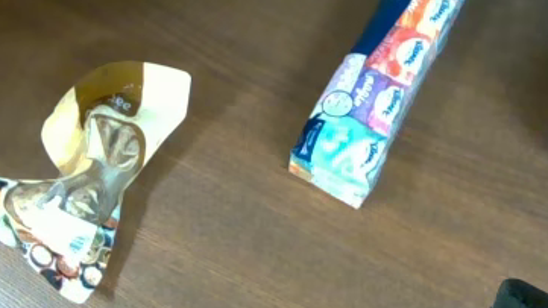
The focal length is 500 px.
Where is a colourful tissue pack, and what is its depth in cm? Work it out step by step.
Location: (351, 129)
Edges: (351, 52), (418, 86)
Size in pixels = √((418 − 351)² + (86 − 52)²) = 75 px
Actual size ≈ 6.4 cm
Distance from the camera = focal length × actual size ÷ size in pixels = 500 × 6.4 ÷ 75 = 42.7 cm
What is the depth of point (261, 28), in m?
0.523
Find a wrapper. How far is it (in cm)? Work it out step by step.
Location: (117, 114)
Edges: (13, 248), (167, 68)
Size in pixels = √((167 − 13)² + (248 − 68)²) = 237 px
Actual size ≈ 20.0 cm
Distance from the camera = focal length × actual size ÷ size in pixels = 500 × 20.0 ÷ 237 = 42.2 cm
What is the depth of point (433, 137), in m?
0.467
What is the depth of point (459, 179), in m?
0.450
